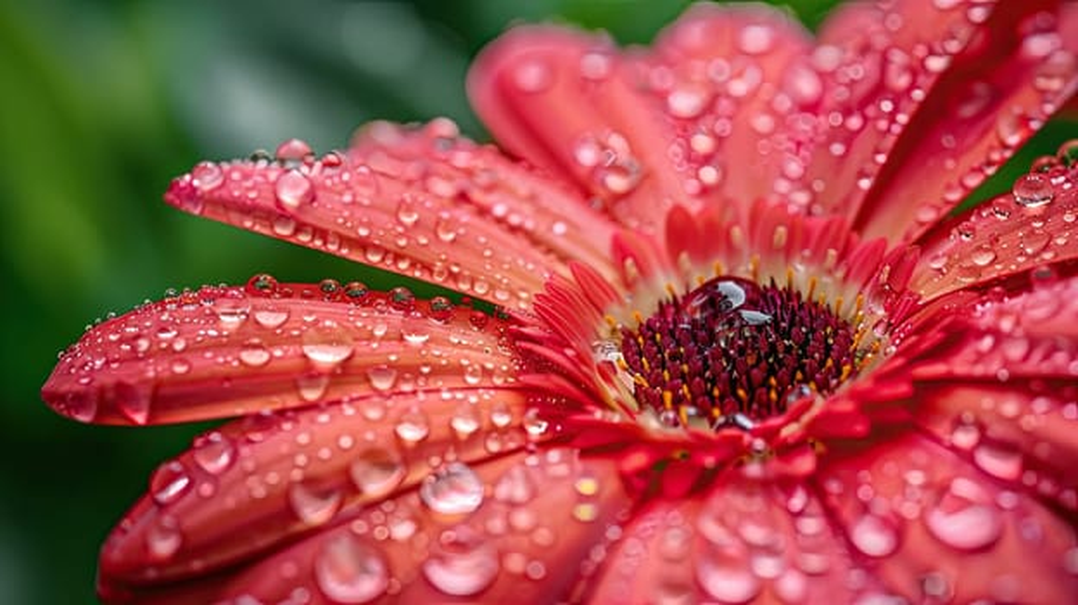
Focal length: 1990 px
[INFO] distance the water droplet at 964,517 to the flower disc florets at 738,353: 39mm
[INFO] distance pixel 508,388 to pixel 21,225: 78mm
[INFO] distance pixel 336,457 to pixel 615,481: 20mm
